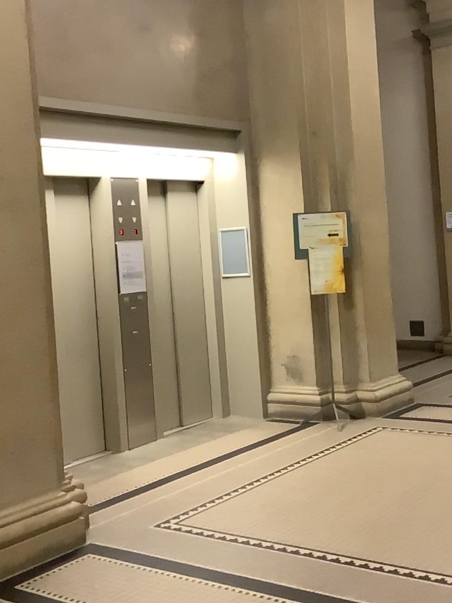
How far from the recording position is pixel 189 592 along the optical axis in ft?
13.1

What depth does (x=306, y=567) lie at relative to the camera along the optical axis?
13.6ft

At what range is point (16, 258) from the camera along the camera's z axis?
4.63 metres

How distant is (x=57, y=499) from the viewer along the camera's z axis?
474 centimetres

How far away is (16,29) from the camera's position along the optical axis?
15.3 ft

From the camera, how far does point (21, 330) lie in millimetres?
4630

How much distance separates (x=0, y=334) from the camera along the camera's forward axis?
15.0ft

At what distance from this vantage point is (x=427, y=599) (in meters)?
3.68

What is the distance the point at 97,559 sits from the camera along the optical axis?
4478mm
